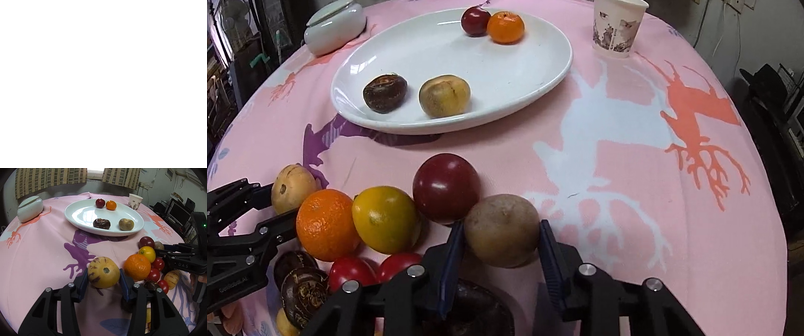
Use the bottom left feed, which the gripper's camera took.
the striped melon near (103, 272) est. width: 44 millimetres
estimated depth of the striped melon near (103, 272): 97 millimetres
